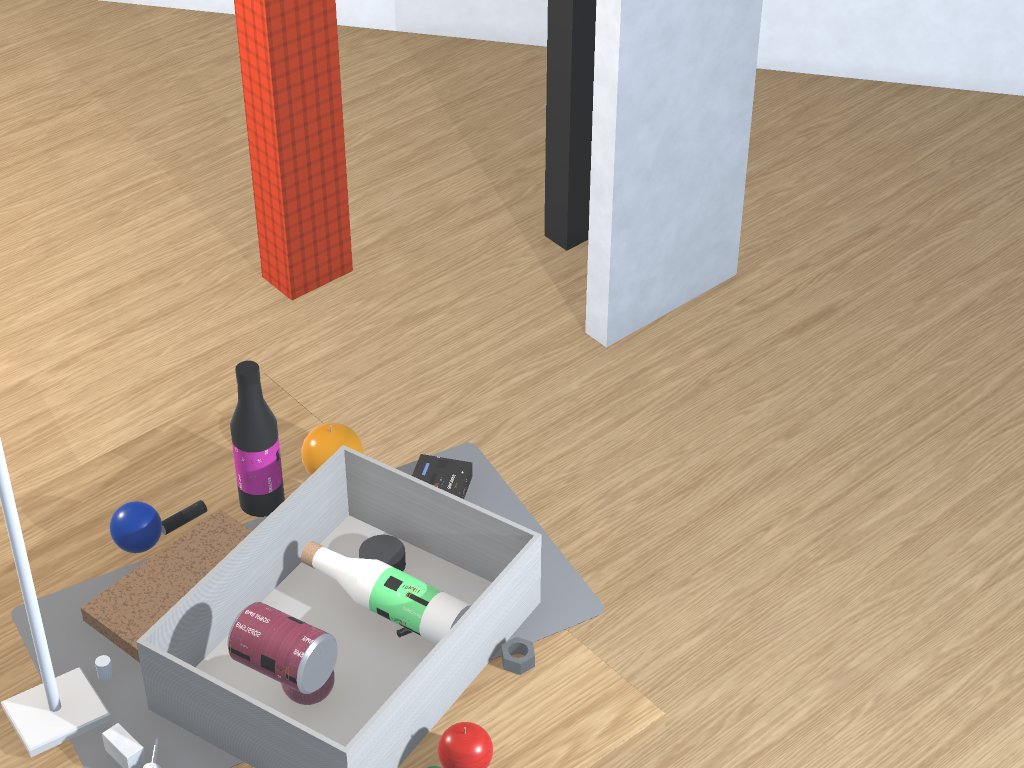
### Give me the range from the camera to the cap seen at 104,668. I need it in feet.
about 7.7 ft

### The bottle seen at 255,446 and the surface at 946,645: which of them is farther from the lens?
the surface at 946,645

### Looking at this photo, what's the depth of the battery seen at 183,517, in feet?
about 8.4 ft

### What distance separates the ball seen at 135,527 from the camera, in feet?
about 8.1 ft

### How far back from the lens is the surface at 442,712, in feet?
about 7.6 ft

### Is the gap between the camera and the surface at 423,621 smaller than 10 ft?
yes

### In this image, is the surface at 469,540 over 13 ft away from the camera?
no

